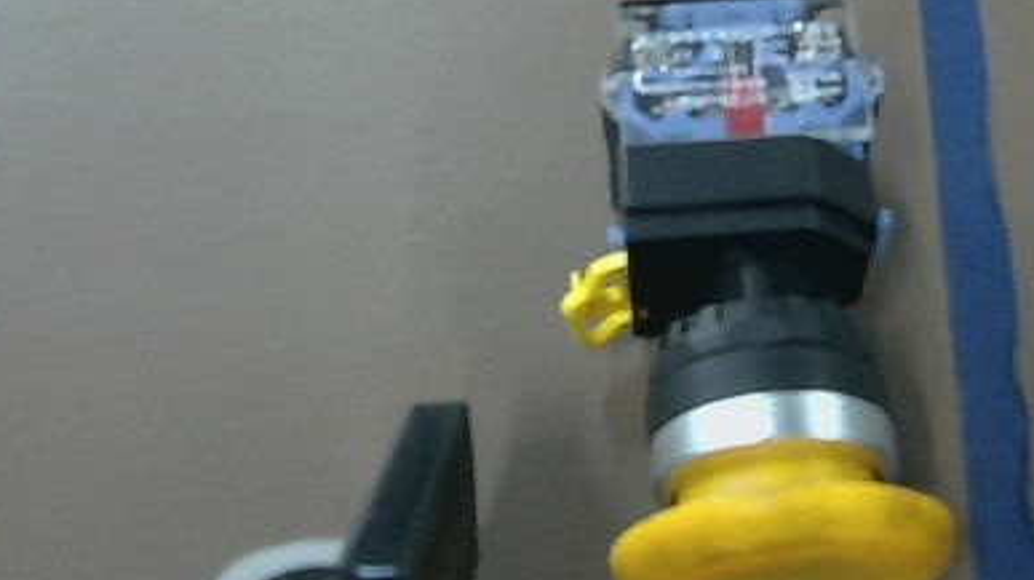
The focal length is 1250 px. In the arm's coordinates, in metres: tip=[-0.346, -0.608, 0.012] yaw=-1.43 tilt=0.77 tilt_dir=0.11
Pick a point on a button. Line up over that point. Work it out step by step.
Button: at (752, 220)
Going straight down, the gripper lands at: (761, 459)
Error right in the image ≈ -0.002 m
Error up in the image ≈ 0.021 m
Image right, in the arm's axes = (cos(yaw), sin(yaw)) = (cos(-1.43), sin(-1.43)) = (0.140, -0.990)
Image up, in the arm's axes = (-sin(yaw), cos(yaw)) = (0.990, 0.140)
Move = error right × image right + error up × image up = -0.002 × (0.140, -0.990) + 0.021 × (0.990, 0.140) = (0.021, 0.005) m
Target = tip + move = (-0.346, -0.608) + (0.021, 0.005) = (-0.325, -0.603) m
Distance to move = √(0.021² + 0.005²) = 0.022 m
Lined up before moving (within 0.02 m)? 0.022 ≥ 0.02, so no
